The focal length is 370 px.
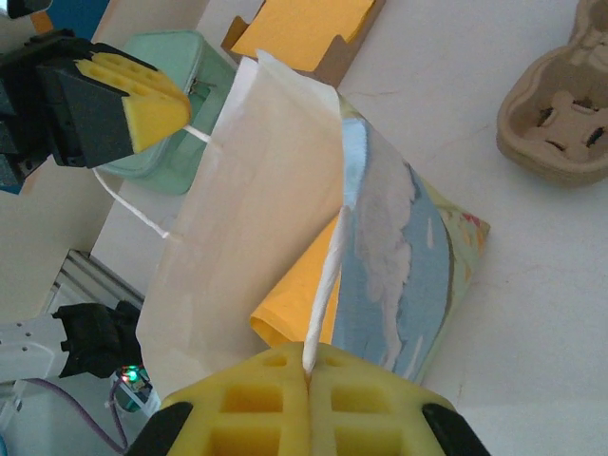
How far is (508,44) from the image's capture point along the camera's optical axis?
43.5 centimetres

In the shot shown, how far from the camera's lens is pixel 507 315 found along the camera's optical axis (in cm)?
36.8

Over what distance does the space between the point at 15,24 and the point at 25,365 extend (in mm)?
380

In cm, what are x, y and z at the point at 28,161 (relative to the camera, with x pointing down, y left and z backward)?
(-3.9, 16.0, -21.6)

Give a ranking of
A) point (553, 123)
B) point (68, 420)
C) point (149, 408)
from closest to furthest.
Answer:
point (553, 123)
point (149, 408)
point (68, 420)

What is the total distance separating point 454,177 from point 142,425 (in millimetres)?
561

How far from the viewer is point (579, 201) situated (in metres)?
0.363

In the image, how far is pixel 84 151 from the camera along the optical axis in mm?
227

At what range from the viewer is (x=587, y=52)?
0.321 meters

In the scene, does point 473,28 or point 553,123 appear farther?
point 473,28

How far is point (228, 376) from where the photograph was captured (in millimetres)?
73

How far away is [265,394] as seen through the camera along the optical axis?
0.072 meters

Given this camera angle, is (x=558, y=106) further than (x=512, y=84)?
No

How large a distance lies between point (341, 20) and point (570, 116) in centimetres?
32.8

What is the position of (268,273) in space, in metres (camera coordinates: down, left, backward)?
(0.034, 0.025, -0.281)

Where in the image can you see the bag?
(257, 210)

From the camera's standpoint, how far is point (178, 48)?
1.947 feet

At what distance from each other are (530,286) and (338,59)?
1.207 ft
